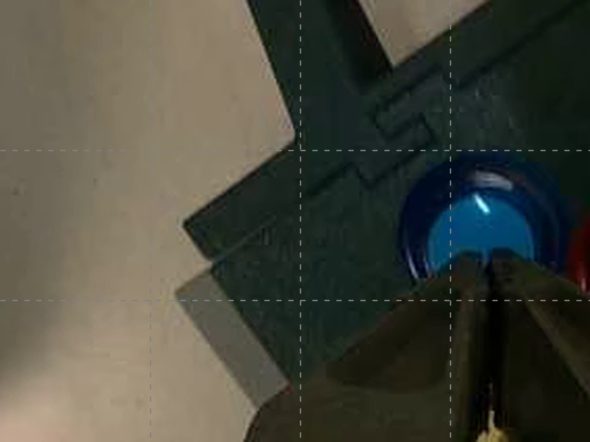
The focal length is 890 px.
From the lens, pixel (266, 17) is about 17.2 centimetres away.
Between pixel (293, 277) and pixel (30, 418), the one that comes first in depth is pixel (293, 277).
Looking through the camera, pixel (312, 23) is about 17.0 centimetres away.
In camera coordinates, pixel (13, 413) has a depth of 31.2 centimetres.
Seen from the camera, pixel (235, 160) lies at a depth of 27.3 centimetres.
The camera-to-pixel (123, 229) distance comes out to 28.8 centimetres.
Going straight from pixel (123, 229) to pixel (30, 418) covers 7.3 centimetres.
